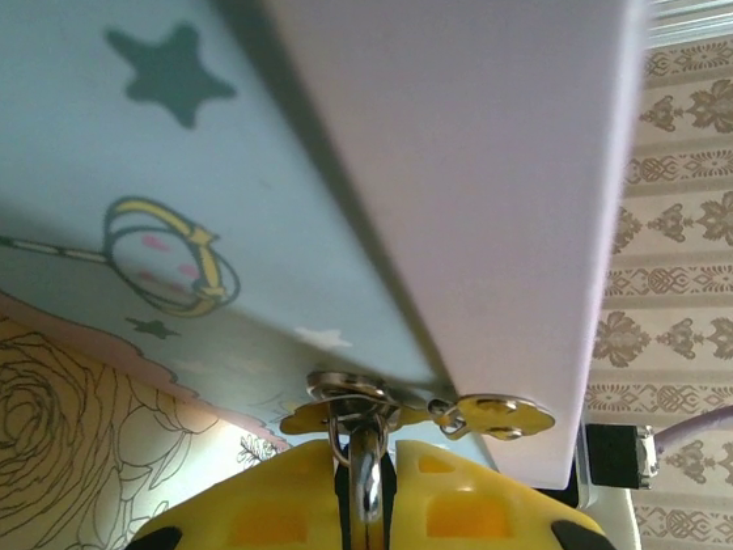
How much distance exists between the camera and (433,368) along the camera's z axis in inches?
2.78

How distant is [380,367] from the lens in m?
0.072

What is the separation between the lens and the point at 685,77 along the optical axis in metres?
0.650

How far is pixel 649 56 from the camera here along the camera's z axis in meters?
0.666

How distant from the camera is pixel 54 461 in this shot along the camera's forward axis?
7.5 centimetres

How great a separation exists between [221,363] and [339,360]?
20 millimetres

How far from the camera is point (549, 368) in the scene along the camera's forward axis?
69 mm

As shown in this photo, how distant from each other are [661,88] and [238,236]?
761mm

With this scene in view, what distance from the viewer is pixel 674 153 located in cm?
64.2

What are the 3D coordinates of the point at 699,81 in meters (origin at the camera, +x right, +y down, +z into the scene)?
(0.417, -0.242, 0.644)

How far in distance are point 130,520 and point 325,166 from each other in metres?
0.082

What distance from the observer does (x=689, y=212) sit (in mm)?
628

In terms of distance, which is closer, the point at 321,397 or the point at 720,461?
the point at 321,397

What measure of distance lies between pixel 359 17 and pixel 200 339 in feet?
0.171

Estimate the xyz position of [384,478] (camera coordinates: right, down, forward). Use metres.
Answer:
(0.003, 0.030, 0.075)

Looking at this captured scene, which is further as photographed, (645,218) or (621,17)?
(645,218)

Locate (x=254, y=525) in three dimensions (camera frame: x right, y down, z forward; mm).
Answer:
(-16, 35, 71)

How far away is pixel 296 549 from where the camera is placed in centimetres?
5.9

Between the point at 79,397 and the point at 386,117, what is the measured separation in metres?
0.072

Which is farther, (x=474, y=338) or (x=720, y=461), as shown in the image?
(x=720, y=461)

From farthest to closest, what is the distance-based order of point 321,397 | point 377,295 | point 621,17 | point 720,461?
point 720,461, point 321,397, point 377,295, point 621,17

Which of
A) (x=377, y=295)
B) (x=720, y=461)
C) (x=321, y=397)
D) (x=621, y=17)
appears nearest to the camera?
(x=621, y=17)

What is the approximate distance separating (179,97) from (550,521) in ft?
0.207
